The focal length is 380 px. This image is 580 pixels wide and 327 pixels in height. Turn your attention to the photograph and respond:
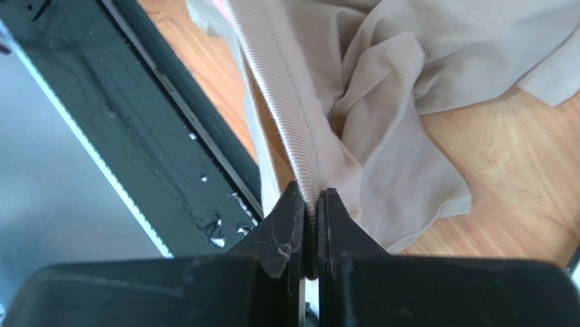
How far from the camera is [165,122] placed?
0.391 metres

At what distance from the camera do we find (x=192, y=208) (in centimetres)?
40.4

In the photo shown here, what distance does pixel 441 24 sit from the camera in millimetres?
224

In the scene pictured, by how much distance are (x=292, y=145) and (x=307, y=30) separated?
149 millimetres

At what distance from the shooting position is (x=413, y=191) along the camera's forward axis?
28.2 cm

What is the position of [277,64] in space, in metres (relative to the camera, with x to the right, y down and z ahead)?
(-0.003, -0.030, 0.116)

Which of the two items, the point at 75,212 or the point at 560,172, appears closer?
the point at 560,172

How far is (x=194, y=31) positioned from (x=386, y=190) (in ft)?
0.742

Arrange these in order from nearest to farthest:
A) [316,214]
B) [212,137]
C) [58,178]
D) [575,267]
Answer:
[316,214], [575,267], [212,137], [58,178]

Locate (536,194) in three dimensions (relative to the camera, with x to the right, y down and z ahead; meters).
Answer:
(0.187, 0.024, 0.273)

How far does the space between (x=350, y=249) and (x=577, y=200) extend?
0.267 meters

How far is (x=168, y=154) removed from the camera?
15.68 inches

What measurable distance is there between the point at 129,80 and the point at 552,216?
0.402 meters

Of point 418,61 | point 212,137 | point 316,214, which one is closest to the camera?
point 316,214

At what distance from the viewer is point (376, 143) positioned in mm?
238

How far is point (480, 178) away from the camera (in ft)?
0.938

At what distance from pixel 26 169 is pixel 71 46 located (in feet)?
0.609

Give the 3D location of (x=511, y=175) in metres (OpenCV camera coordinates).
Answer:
(0.170, 0.009, 0.276)

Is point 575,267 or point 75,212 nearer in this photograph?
point 575,267

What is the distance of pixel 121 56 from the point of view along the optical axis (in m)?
0.391

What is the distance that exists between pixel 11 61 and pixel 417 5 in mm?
459

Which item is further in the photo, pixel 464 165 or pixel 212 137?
pixel 212 137

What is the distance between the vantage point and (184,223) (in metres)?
0.414
